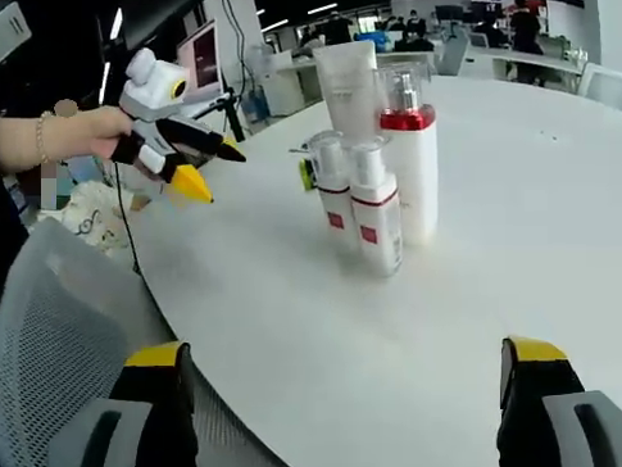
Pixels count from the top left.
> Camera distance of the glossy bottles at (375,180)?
about 6.8 inches
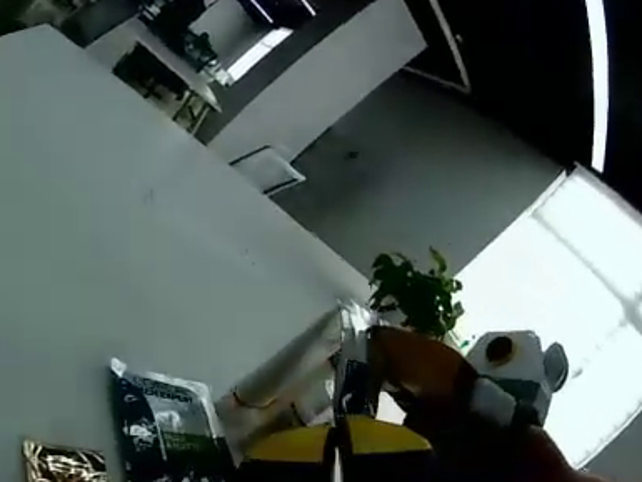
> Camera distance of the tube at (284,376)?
about 12.2 inches
